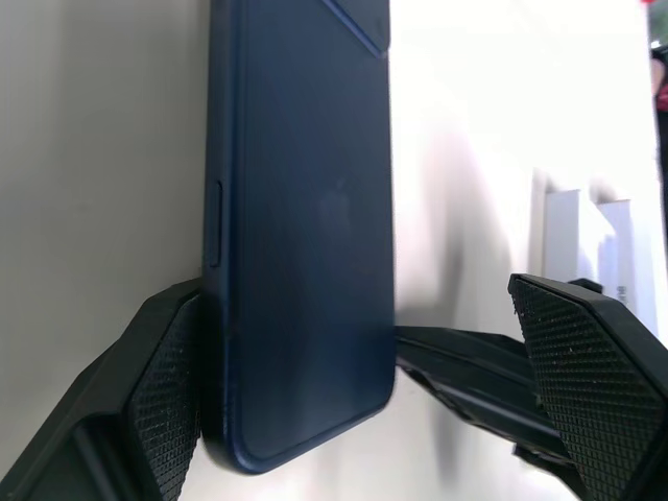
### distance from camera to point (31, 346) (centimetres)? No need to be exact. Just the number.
7

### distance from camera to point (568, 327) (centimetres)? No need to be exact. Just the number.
8

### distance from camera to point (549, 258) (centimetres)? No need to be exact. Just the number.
25

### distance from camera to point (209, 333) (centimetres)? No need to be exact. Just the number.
8

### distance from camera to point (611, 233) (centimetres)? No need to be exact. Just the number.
32

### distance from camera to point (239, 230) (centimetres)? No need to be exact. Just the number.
8

